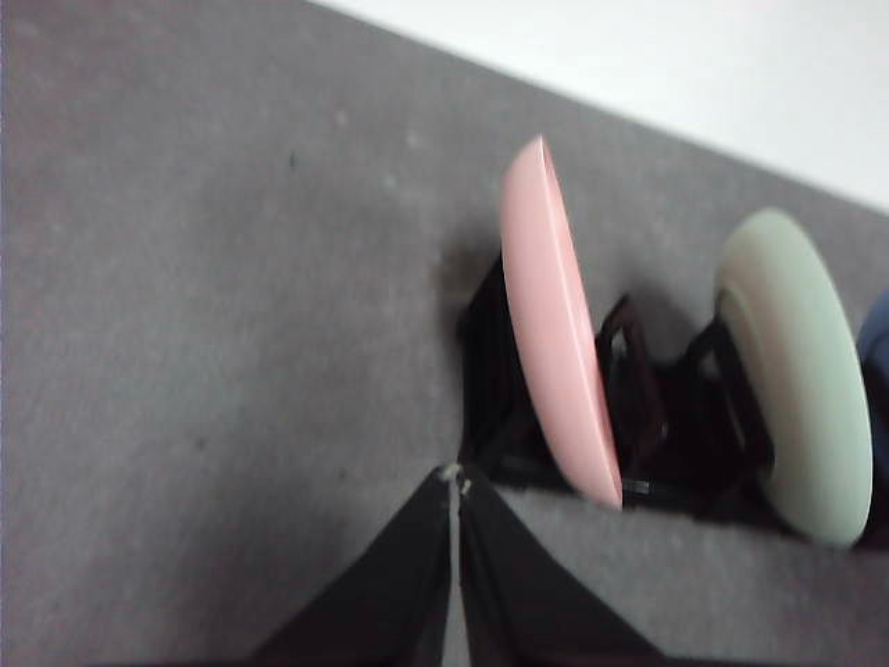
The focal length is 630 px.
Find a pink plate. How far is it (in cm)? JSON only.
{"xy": [545, 285], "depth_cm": 25.9}
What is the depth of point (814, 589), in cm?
40.1
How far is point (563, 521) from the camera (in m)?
0.368
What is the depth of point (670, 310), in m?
0.537
